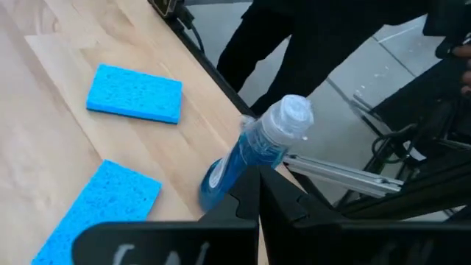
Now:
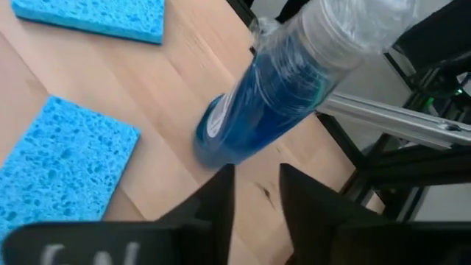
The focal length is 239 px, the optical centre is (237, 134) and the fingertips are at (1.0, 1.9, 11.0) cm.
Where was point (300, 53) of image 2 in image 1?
[262, 137]
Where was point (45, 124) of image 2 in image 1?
[100, 178]
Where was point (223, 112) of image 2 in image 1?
[221, 170]
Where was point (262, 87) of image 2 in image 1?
[243, 154]
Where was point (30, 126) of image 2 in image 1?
[90, 179]
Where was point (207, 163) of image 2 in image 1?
[208, 206]
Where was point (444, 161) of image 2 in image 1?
[382, 205]
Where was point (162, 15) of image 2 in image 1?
[179, 104]
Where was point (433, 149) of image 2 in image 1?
[375, 197]
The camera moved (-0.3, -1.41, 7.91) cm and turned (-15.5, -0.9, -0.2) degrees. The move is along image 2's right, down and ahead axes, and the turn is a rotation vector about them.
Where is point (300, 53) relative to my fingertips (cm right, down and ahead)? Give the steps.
In image 1: (262, 137)
Lens distortion: small
Corrected for the turn = (262, 137) rotated by (15.5, 0.9, 0.2) degrees = (267, 71)
Parallax in x = 267 − 300 = -33 px
Pixels from centre = 267 − 237 = 30 px
Depth = (focal length × move right − pixels from centre × move ahead) / parallax = (239 × (-0.3) − 30 × 7.91) / (-33) = (-71.7 − 237.3) / (-33) = -309 / (-33) = 9.4 cm
Right of the camera = (x − centre x) × depth / focal length = (300 − 237) × 9.4 / 239 = 2.5 cm
Down from the camera = (y − centre y) × depth / focal length = (53 − 134) × 9.4 / 239 = -3.2 cm
Offset = (right, down, depth) − fingertips = (2.5, -3.2, 9.4) − (1.0, 1.9, 11.0) = (1.5, -5.1, -1.6) cm
Would closing now pinch that exact spot? no
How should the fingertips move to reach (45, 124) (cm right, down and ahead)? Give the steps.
In image 1: (100, 178)
Lens distortion: small
Corrected for the turn = (100, 178) rotated by (15.5, 0.9, 0.2) degrees = (107, 112)
Parallax in x = 107 − 45 = 62 px
Pixels from centre = 107 − 237 = -130 px
Depth = (focal length × move right − pixels from centre × move ahead) / parallax = (239 × (-0.3) − (-130) × 7.91) / 62 = (-71.7 − (-1028.3)) / 62 = 956.6 / 62 = 15.4 cm
Right of the camera ≈ -12.5 cm
Down from the camera ≈ -0.7 cm
Offset = (right, down, depth) − fingertips = (-12.5, -0.7, 15.4) − (1.0, 1.9, 11.0) = (-13.5, -2.6, 4.4) cm
Would closing now pinch that exact spot? no
